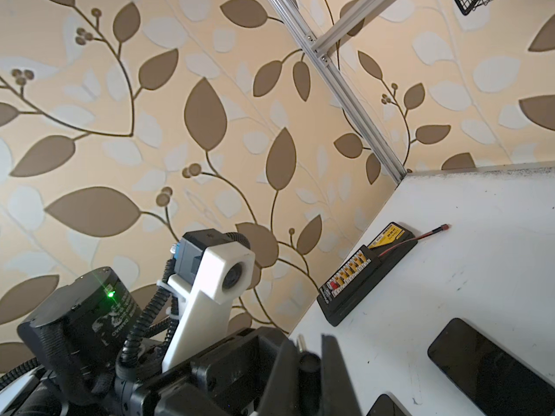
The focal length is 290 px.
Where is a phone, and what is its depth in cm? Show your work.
Pixel: (520, 402)
Edges: (475, 403), (512, 356)
Size in pixels = sqrt((512 - 475)**2 + (403 - 356)**2) = 60 px
Physical size ~ 7.1 cm
Depth = focal length * physical size / size in pixels = 290 * 7.1 / 60 = 34.3 cm
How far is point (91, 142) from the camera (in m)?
0.579
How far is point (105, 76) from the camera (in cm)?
58.7
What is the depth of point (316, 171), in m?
0.809
